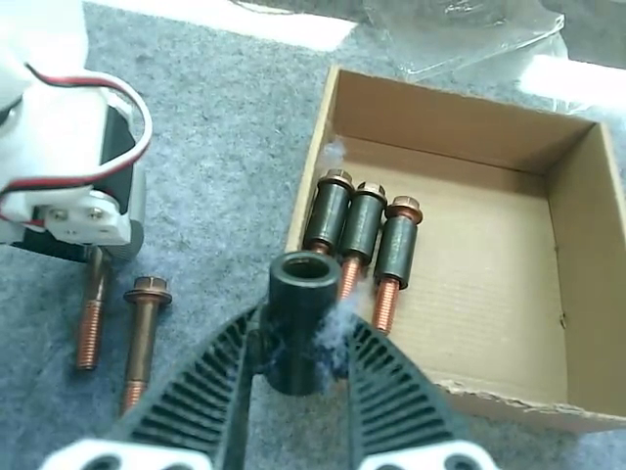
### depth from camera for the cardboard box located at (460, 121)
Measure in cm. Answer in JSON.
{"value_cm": 25.0}

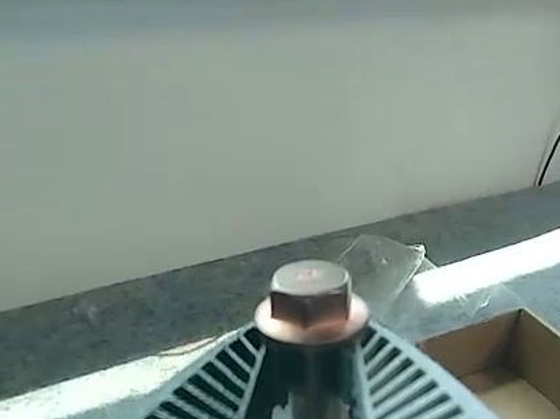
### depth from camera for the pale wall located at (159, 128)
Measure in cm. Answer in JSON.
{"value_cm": 47.4}

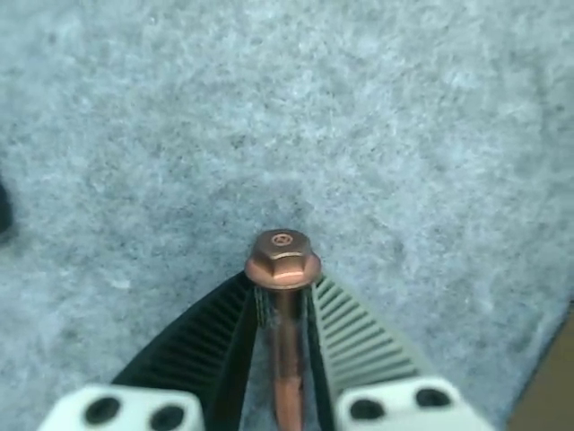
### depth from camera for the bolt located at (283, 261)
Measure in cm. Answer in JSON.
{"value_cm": 10.2}

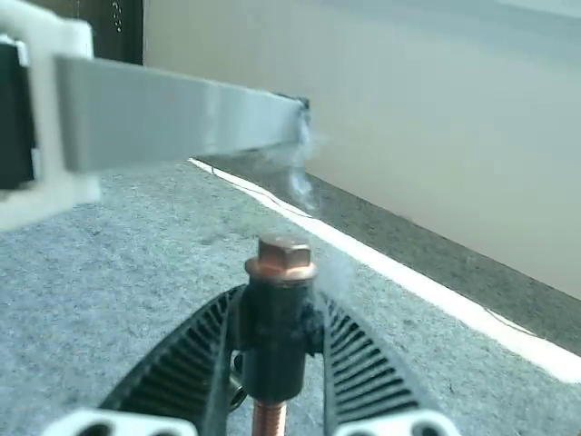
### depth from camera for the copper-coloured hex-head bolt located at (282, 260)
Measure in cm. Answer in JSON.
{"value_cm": 10.6}

